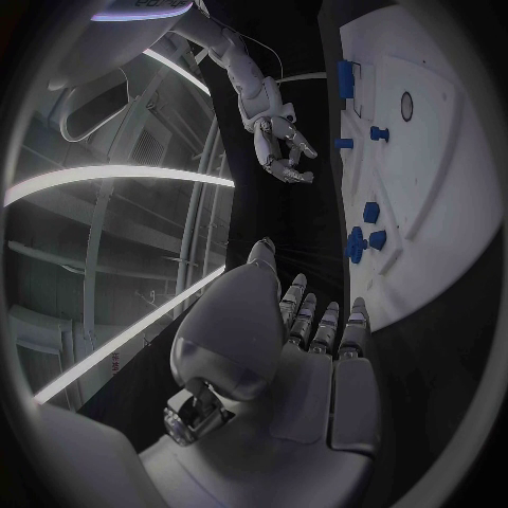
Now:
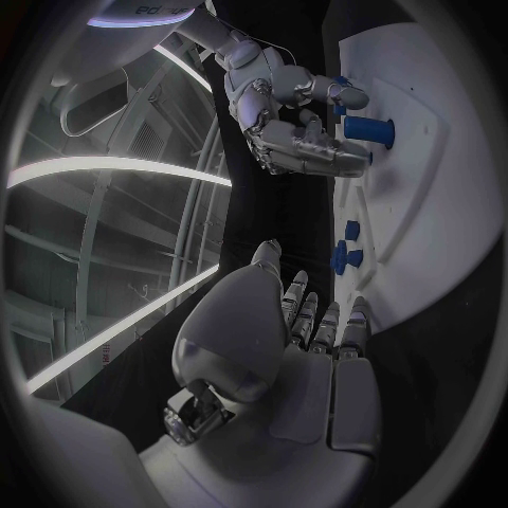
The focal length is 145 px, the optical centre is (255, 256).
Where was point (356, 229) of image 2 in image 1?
[375, 210]
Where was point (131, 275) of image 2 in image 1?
[138, 282]
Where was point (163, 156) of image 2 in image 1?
[164, 161]
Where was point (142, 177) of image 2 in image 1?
[144, 184]
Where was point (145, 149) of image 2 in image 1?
[146, 156]
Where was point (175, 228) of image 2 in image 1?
[179, 232]
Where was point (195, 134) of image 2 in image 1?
[194, 138]
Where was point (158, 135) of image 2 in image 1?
[158, 142]
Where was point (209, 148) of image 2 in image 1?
[209, 150]
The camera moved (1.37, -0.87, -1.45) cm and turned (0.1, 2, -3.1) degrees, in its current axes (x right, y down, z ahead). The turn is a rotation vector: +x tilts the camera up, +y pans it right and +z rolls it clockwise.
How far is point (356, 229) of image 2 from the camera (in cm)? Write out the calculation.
Match in image 1: (375, 210)
Lens distortion: too large to triangulate
Depth by eye ≈ 15.0 cm
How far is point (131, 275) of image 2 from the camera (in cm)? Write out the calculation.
Match in image 1: (138, 282)
Lens distortion: too large to triangulate
Depth by eye ≈ 185.2 cm
